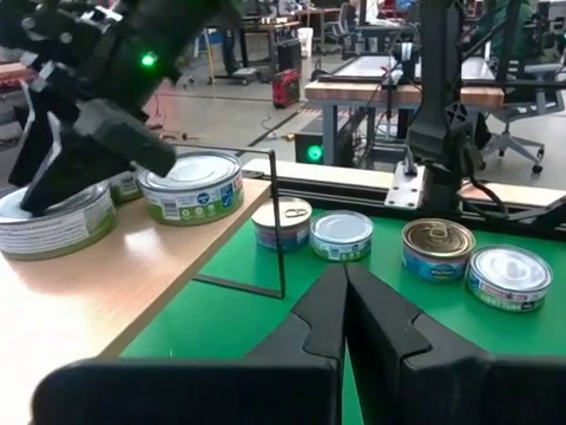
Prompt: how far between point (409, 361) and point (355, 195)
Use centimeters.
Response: ~61.0 centimeters

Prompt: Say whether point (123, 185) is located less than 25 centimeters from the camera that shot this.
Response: No

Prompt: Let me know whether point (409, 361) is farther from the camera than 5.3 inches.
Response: No

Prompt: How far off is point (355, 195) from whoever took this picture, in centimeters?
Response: That's 65.3 centimeters.

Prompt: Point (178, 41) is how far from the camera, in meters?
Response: 0.287 meters.

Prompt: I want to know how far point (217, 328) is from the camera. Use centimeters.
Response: The camera is 40.7 centimeters from point (217, 328).

